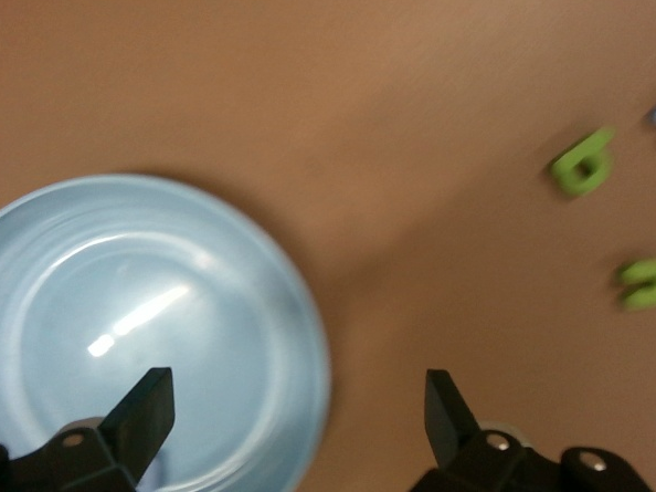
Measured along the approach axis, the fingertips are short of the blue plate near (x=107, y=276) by 6 centimeters.
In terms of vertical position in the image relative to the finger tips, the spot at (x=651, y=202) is further up.
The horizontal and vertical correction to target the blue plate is 11 centimeters to the left and 3 centimeters up.
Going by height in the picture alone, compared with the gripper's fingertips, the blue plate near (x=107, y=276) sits higher.
